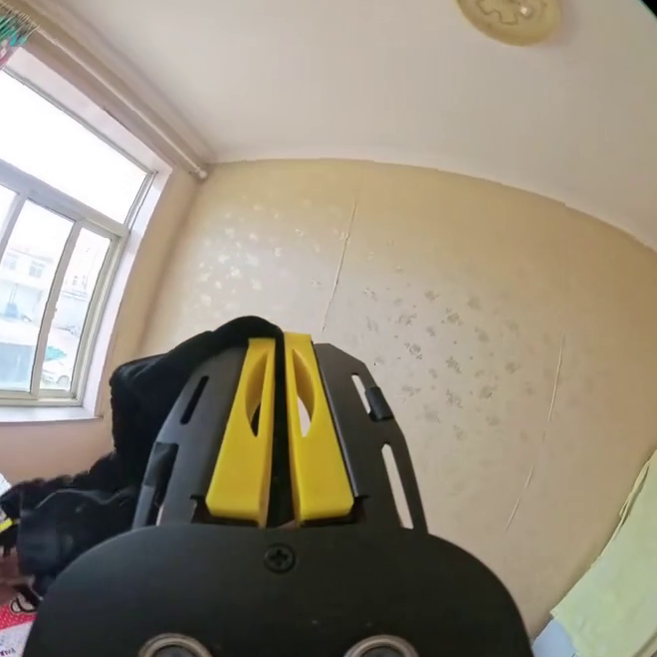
### If I'm looking through this camera, how far away is the point at (222, 163) in meters? Reply in plain English.
1.86 metres or so.

### depth from camera for the point at (241, 166)
I need it in meters. Reply in plain English.
It's 1.80 metres away.

### Could you estimate how far the point at (233, 289) is from the camera in meters? Reply in plain English.
I'd estimate 1.61 metres.

